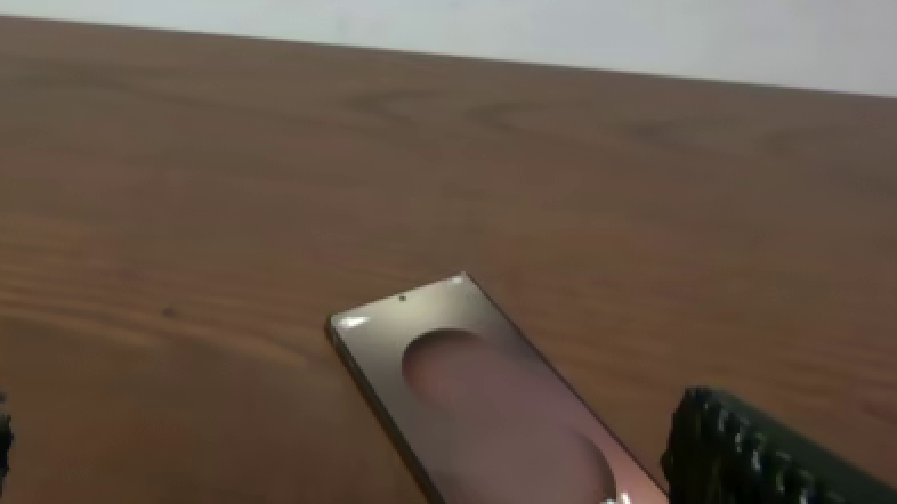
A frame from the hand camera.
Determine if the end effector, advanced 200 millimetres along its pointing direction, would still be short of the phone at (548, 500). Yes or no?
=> No.
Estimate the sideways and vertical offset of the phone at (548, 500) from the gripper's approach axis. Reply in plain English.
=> The sideways and vertical offset from the gripper's axis to the phone at (548, 500) is 7 centimetres right and 15 centimetres down.
